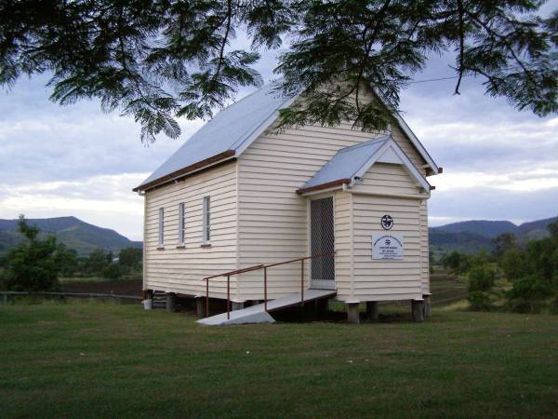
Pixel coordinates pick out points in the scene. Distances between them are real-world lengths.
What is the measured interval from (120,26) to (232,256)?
10.7 meters

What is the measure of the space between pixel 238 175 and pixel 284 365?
8.40 meters

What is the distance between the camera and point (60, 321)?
16.0 m

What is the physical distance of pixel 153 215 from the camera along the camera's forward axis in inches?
924

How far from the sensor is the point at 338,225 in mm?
16172

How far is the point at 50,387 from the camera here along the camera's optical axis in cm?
786

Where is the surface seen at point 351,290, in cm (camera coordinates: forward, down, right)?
(1568, 194, 174)

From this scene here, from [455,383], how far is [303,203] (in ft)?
33.7

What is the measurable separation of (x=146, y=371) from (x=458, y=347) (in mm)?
5093

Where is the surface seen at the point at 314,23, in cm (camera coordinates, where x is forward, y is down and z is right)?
(745, -213, 41)

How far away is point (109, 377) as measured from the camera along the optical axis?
8.41m

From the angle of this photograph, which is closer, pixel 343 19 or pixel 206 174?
pixel 343 19

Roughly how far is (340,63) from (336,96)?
67 cm

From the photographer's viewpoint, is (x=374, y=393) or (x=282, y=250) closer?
(x=374, y=393)

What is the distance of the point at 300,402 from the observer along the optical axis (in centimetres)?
690

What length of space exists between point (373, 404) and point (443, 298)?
61.2 m

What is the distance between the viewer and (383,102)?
8.13 meters

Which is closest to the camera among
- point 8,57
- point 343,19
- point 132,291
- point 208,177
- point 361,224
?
point 8,57

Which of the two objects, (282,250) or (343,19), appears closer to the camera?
(343,19)

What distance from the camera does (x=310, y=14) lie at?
24.4 ft

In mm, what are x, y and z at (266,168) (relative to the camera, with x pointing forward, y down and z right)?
(17250, -1099, -333)

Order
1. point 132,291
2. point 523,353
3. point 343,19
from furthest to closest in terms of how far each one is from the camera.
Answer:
point 132,291, point 523,353, point 343,19

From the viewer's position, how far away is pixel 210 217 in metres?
18.4
